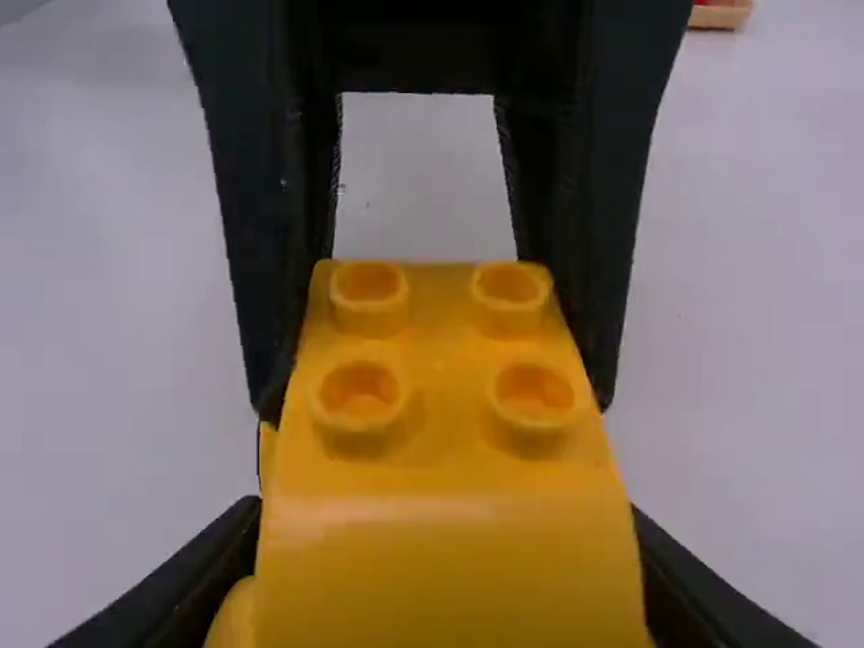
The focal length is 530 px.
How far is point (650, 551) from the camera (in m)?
0.06
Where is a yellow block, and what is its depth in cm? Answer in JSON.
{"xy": [448, 509], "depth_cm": 5.0}
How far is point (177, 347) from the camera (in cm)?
14.2
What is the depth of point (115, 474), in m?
0.11
